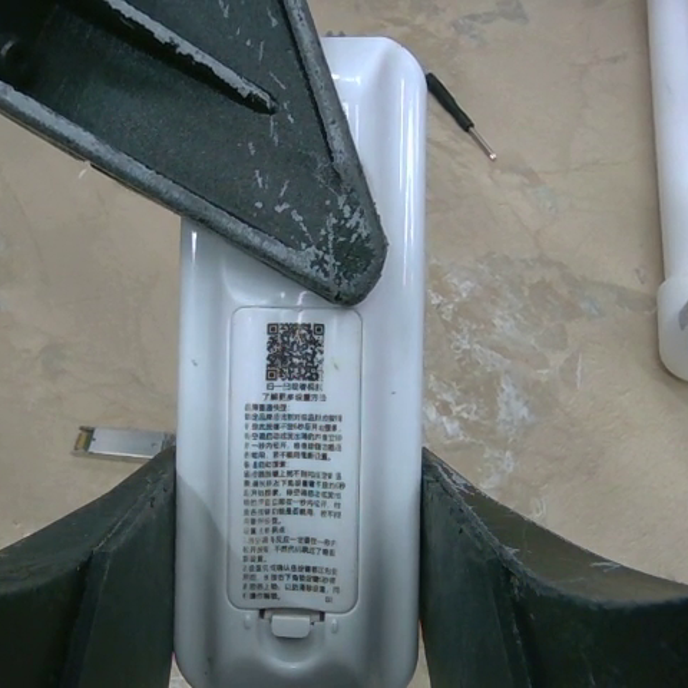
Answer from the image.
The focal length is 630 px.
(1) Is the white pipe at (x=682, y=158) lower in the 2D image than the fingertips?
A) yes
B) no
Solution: B
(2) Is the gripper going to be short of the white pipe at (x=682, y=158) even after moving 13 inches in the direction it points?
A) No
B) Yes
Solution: A
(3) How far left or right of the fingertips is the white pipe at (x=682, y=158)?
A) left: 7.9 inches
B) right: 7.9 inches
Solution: B
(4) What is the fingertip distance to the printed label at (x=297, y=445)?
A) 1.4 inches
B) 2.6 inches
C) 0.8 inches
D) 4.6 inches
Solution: A
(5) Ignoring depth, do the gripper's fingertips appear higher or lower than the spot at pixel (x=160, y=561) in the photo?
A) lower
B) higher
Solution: B
